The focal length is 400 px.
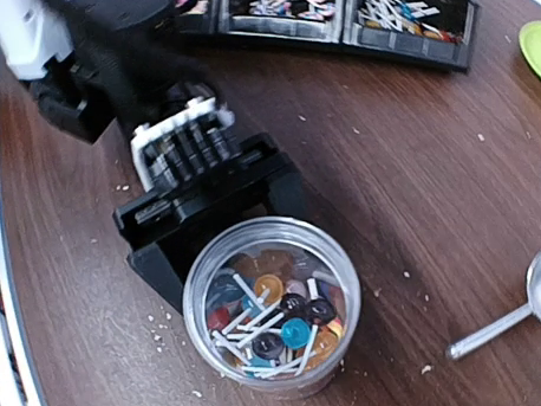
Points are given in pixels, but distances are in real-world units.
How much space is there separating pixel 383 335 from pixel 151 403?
6.29 inches

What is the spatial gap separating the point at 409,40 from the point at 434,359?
26.8cm

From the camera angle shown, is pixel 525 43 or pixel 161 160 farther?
pixel 525 43

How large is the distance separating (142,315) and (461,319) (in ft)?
0.726

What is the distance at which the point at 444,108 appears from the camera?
0.336 meters

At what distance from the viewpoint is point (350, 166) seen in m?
0.311

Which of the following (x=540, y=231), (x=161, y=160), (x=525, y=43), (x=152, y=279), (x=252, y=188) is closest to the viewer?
(x=161, y=160)

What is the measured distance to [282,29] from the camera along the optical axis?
0.353m

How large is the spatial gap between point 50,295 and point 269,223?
22.4 cm

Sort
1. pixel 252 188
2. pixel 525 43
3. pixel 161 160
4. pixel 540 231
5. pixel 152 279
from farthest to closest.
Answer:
pixel 525 43, pixel 540 231, pixel 252 188, pixel 152 279, pixel 161 160

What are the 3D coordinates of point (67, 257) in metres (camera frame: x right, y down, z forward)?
(-0.165, 0.042, 0.296)

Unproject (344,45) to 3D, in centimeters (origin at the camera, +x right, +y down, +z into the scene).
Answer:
(6.5, -14.4, 34.4)

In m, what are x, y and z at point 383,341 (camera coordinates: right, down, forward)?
(0.072, 0.089, 0.241)

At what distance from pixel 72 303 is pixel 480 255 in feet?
1.009

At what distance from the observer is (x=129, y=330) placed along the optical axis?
0.261m

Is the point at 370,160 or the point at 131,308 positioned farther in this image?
the point at 370,160

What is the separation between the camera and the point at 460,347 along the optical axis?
21.8 cm

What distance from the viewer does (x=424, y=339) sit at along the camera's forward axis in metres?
0.238

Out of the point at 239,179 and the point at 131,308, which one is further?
the point at 131,308

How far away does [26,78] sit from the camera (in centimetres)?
25.1

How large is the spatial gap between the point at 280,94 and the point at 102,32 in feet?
0.658

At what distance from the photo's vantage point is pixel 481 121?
1.067ft

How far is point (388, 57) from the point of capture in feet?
1.133
